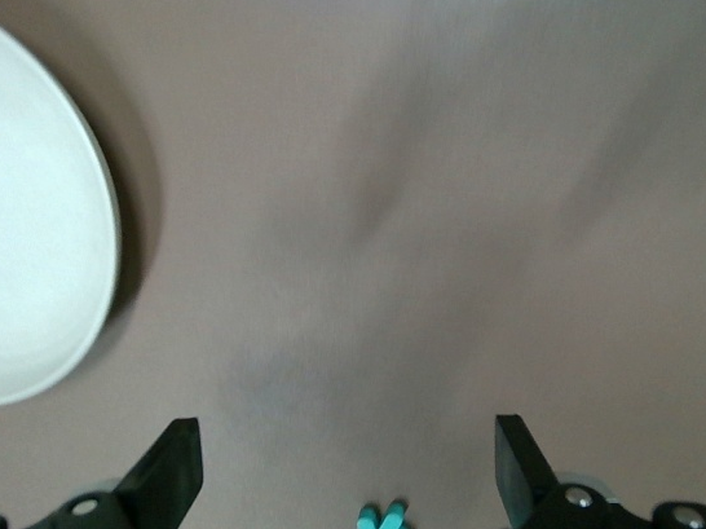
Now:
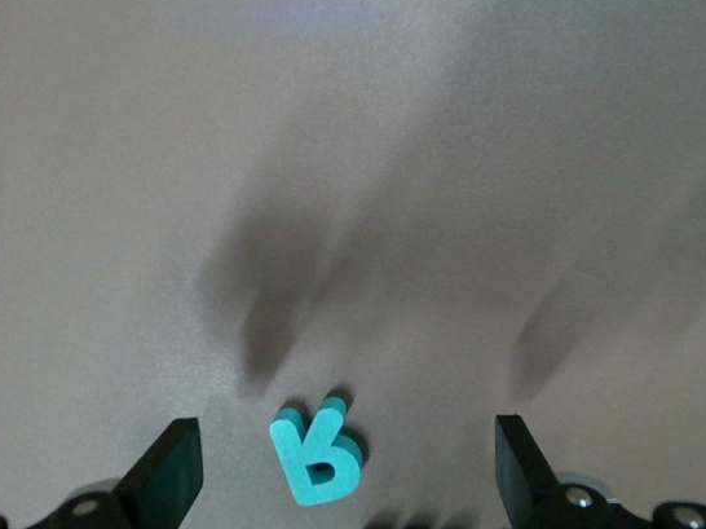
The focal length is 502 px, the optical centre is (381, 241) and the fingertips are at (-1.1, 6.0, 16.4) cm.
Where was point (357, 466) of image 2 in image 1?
out of view
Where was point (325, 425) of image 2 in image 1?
[391, 524]
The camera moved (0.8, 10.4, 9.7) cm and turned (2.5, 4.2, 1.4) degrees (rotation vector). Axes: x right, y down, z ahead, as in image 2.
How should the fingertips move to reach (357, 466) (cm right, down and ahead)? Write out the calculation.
In image 1: out of view, so can't triangulate
Depth ≈ 16.7 cm
Right of the camera = (x − centre x) × depth ÷ focal length = (357 − 381) × 16.7 ÷ 502 = -0.8 cm
Down from the camera = (y − centre y) × depth ÷ focal length = (466 − 241) × 16.7 ÷ 502 = 7.5 cm
Offset = (right, down, depth) − fingertips = (-0.8, 7.5, 16.7) − (-1.1, 6.0, 16.4) = (0.3, 1.5, 0.3) cm
Would closing now pinch that exact spot? maybe
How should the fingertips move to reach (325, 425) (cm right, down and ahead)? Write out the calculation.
In image 1: (391, 524)
Lens distortion: small
Corrected for the turn = (391, 524) rotated by (-2.5, -4.2, -1.4) degrees = (361, 554)
Parallax in y = 554 − 425 = 129 px
Pixels from centre = 554 − 241 = 313 px
Depth = (focal length × move down − pixels from centre × move ahead) ÷ parallax = (502 × 10.4 − 313 × 9.7) ÷ 129 = (5220.8 − 3036.1) ÷ 129 = 2184.7 ÷ 129 = 16.9 cm
Right of the camera = (x − centre x) × depth ÷ focal length = (325 − 381) × 16.9 ÷ 502 = -1.9 cm
Down from the camera = (y − centre y) × depth ÷ focal length = (425 − 241) × 16.9 ÷ 502 = 6.2 cm
Offset = (right, down, depth) − fingertips = (-1.9, 6.2, 16.9) − (-1.1, 6.0, 16.4) = (-0.8, 0.2, 0.5) cm
Would closing now pinch that exact spot? yes
